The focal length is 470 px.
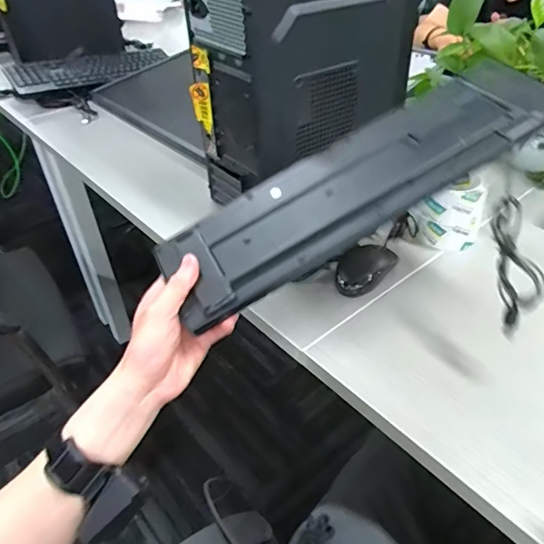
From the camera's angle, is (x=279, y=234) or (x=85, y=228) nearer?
(x=279, y=234)

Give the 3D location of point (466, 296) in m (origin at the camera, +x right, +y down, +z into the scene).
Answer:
(0.268, 0.034, 0.642)

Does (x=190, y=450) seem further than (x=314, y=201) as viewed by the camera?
Yes

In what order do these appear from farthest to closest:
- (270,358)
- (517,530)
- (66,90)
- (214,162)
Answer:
(270,358)
(66,90)
(214,162)
(517,530)

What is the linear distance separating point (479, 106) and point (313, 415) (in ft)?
3.386

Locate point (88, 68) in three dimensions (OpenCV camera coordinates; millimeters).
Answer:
(-473, -527, 1241)

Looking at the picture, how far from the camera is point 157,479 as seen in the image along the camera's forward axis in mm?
1172

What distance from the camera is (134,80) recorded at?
1280 millimetres

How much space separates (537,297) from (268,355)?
1043mm

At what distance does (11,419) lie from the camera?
4.483 feet

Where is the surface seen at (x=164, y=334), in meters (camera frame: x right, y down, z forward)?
(-0.096, 0.055, 0.424)

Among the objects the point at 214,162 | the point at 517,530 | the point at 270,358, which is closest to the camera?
the point at 517,530

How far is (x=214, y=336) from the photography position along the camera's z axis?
461 mm

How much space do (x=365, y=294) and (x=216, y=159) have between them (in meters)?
0.325

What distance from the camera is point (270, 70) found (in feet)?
1.936

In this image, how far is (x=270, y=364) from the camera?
4.631 ft

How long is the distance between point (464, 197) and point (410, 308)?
0.558ft

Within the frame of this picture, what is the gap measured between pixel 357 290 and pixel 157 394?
0.300 meters

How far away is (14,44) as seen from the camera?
1.558 meters

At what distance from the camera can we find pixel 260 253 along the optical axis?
44.9 centimetres

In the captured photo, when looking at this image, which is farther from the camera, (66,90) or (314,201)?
(66,90)

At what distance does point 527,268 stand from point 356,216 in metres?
0.178

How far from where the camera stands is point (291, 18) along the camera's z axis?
56.6 cm
